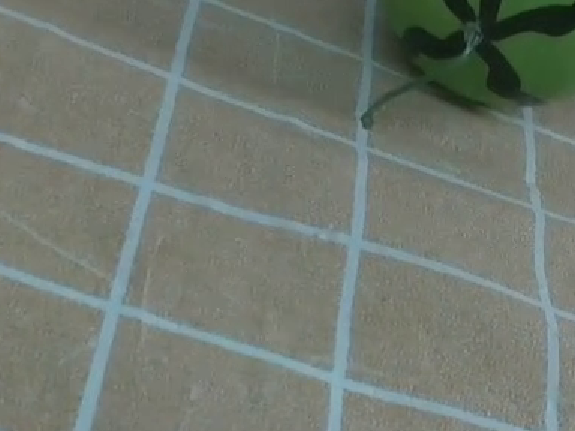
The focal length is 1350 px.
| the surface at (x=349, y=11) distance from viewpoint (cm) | 37.7 |
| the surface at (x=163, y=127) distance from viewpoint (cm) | 31.0 |
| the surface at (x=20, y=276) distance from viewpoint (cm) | 26.0 |
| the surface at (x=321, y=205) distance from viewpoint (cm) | 30.9 |
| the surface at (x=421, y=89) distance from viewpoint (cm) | 36.2 |
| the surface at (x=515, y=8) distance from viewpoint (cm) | 32.6 |
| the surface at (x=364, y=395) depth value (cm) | 26.9 |
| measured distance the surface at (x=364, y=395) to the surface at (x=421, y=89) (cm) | 11.8 |
